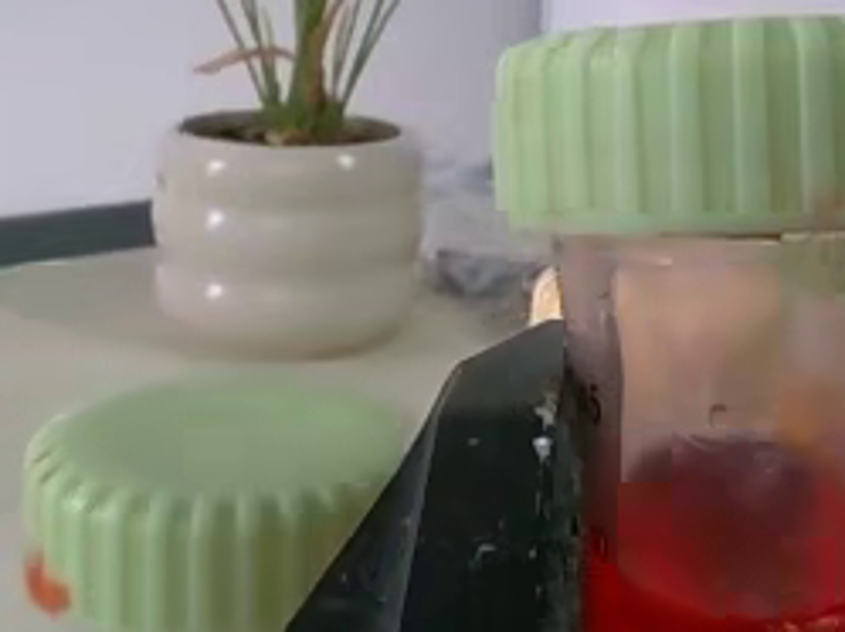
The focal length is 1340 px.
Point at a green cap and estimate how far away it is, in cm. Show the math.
Location: (758, 127)
Edge pixels: (753, 18), (753, 232)
Size in the image = 232 - 18 = 214 px
Real size ≈ 1.2 cm
Depth = focal length * real size / size in the image = 1340 * 1.2 / 214 = 7.5 cm
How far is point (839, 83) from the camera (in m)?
0.073
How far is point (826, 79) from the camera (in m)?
0.073
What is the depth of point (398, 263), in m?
0.539
